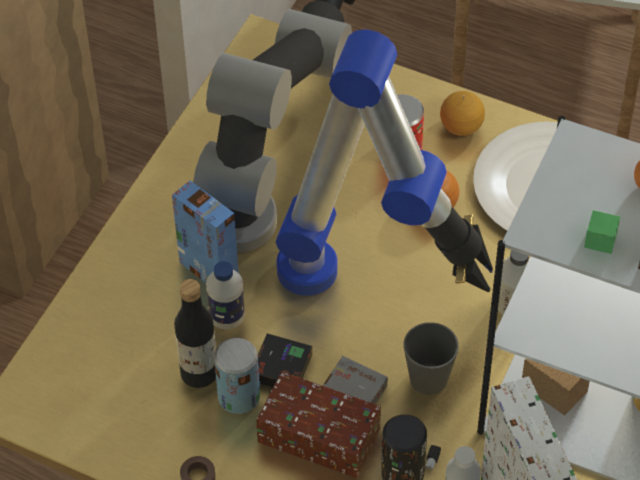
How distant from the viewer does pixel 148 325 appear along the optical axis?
3.074 m

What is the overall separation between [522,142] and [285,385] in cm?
66.8

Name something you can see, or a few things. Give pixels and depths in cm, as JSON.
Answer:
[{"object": "bottle", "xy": [195, 338], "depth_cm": 289.1}]

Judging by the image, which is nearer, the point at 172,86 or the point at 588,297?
the point at 588,297

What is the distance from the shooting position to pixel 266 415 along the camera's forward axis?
2.891m

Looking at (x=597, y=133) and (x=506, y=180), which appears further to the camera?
(x=506, y=180)

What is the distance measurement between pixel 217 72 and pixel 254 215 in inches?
9.63

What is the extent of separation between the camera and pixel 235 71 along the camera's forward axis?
118.24 inches

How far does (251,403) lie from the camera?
2.956 meters

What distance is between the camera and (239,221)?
3.133 m

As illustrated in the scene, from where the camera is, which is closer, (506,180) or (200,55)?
(506,180)

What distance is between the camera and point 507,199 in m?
3.217

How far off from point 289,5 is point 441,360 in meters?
1.708

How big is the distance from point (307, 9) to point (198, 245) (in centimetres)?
50.3

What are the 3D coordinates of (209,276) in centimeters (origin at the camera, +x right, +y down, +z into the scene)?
(-17.5, 5.8, 301.7)

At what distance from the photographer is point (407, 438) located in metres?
2.801

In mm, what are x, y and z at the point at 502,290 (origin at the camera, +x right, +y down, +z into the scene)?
(291, 81, 3034)

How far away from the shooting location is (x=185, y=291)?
2831 millimetres
